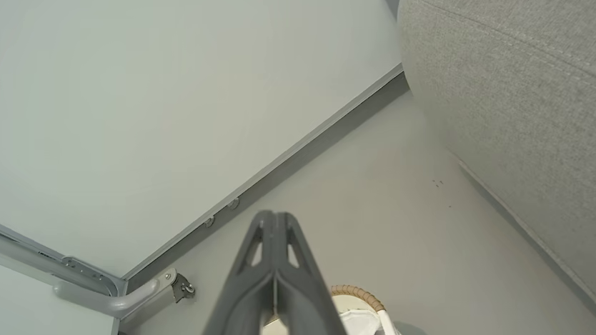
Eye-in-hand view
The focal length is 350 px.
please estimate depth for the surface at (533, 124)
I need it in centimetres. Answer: 25.7 cm.
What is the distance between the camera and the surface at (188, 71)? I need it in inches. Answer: 27.0 in.
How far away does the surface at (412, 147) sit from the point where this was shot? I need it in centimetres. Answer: 72.1 cm.
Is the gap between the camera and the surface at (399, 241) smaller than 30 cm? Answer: No.
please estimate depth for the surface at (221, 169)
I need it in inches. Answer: 32.3 in.
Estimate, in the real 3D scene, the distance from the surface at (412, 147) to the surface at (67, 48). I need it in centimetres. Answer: 66.8 cm.
